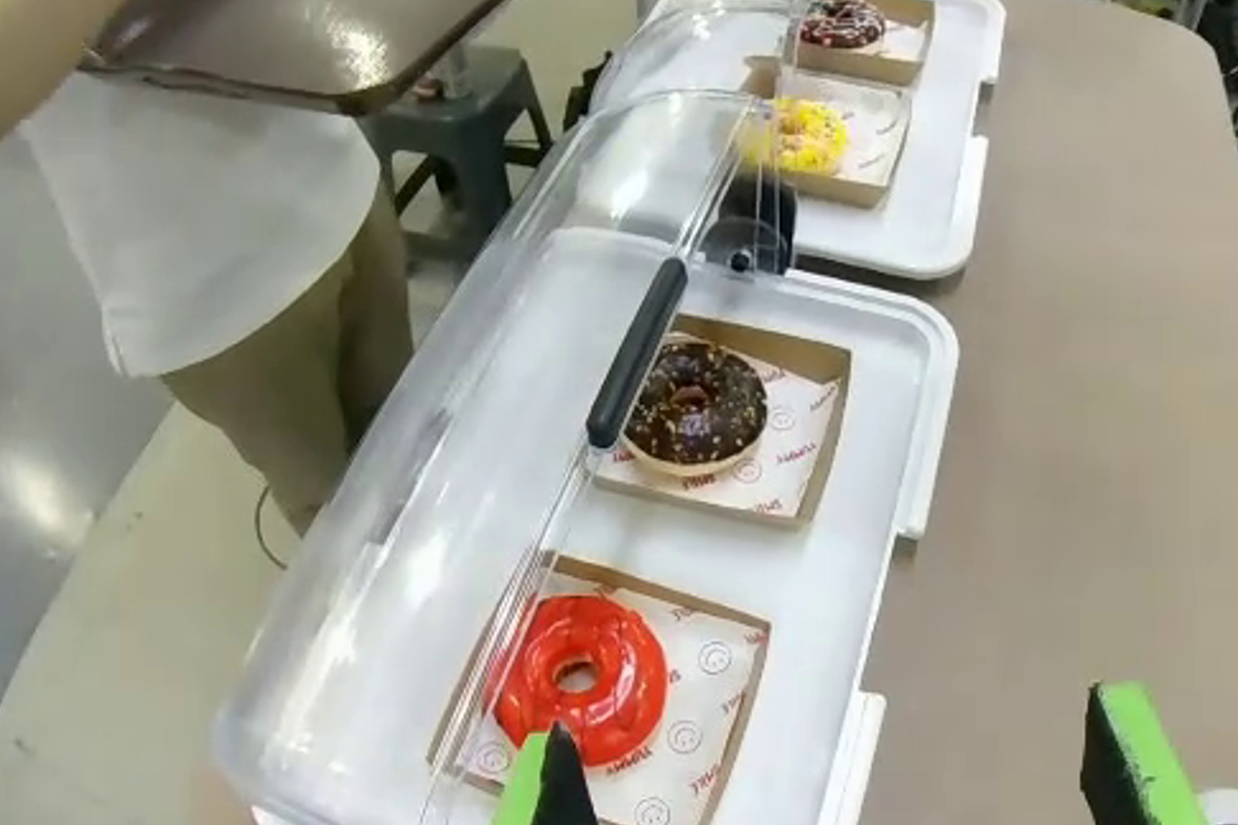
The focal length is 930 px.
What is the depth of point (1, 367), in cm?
170.2
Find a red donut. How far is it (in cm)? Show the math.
Pixel: (576, 630)
Edge pixels: (514, 657), (663, 701)
Size in the image = √((663 - 514)² + (701 - 657)²) = 155 px
Physical size ≈ 7.9 cm
Depth = focal length · physical size / size in the image = 930 · 7.9 / 155 = 47.4 cm
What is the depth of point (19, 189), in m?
2.039
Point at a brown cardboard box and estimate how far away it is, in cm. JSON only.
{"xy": [818, 362], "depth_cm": 60.0}
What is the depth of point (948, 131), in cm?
74.8
